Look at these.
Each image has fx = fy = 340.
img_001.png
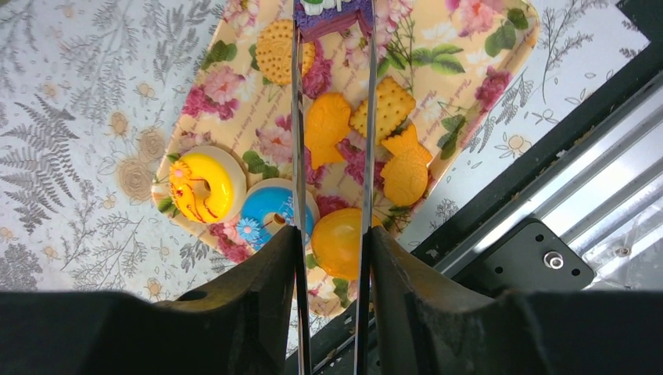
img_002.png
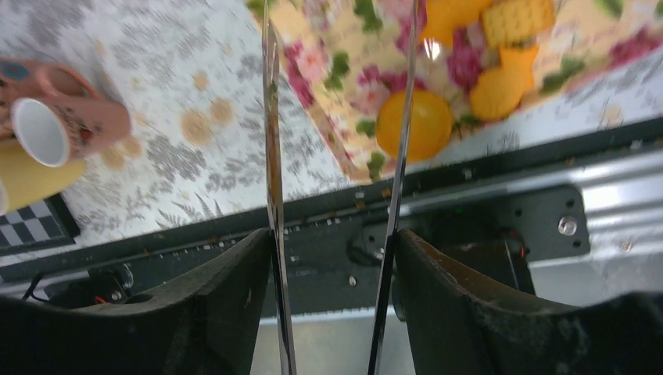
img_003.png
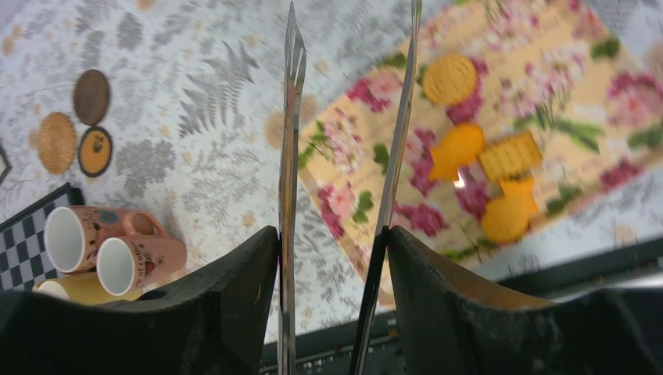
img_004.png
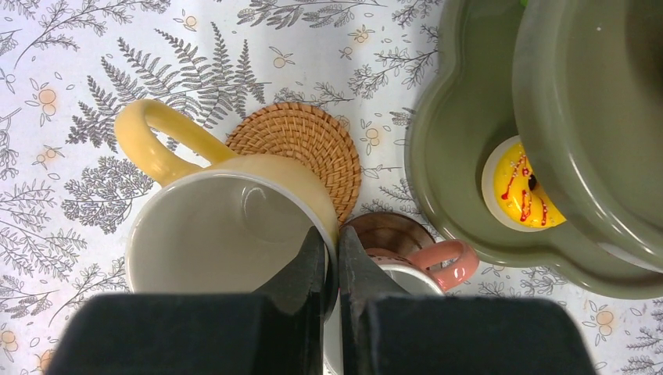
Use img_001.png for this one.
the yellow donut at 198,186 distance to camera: 0.286 meters.
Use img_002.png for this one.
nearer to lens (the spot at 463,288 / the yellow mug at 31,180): The spot at 463,288.
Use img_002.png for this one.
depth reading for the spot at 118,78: 0.389 meters.
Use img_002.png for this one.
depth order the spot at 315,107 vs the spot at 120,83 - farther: The spot at 120,83.
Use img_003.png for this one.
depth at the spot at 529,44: 0.297 meters.
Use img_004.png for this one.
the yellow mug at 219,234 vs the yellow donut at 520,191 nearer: The yellow mug.
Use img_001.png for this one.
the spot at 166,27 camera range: 0.292 meters.
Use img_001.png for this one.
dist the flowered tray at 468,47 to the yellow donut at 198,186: 0.240 meters.
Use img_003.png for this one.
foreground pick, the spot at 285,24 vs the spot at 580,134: The spot at 580,134.
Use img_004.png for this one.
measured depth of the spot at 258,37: 0.252 meters.
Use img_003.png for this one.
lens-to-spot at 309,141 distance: 0.386 meters.
